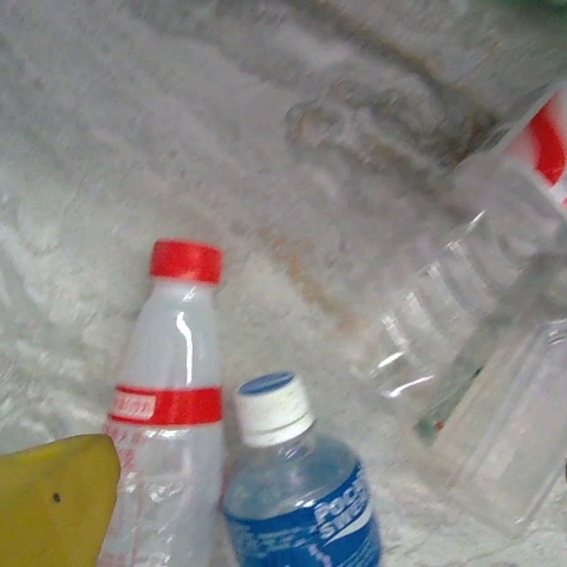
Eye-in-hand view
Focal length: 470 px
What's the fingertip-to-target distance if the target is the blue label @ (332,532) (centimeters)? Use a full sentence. The distance separating the blue label @ (332,532) from the fingertips is 10.6 cm.
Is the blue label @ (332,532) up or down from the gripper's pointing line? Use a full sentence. In the end effector's frame, pointing straight at the blue label @ (332,532) requires the gripper to move down.
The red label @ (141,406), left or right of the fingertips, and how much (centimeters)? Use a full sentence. The side offset from the fingertips to the red label @ (141,406) works out to 7.7 cm to the left.
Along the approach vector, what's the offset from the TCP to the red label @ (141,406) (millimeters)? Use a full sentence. Only counting the approach direction, the red label @ (141,406) is forward of the fingertip plane by 71 mm.
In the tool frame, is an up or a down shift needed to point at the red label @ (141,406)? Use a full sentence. For pointing at the red label @ (141,406), the required vertical shift in the end effector's frame is down.
